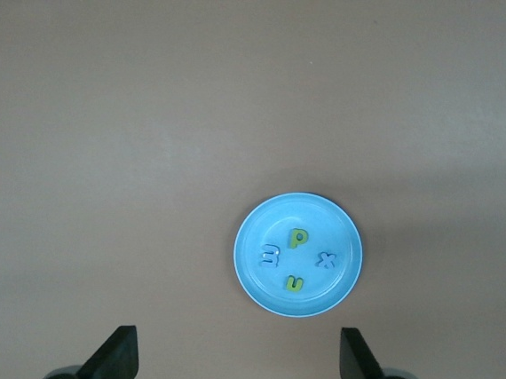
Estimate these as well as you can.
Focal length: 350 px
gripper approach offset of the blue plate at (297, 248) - 0.393 metres.
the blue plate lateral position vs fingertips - 0.070 metres to the right.
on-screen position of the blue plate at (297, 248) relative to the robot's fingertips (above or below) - Above.
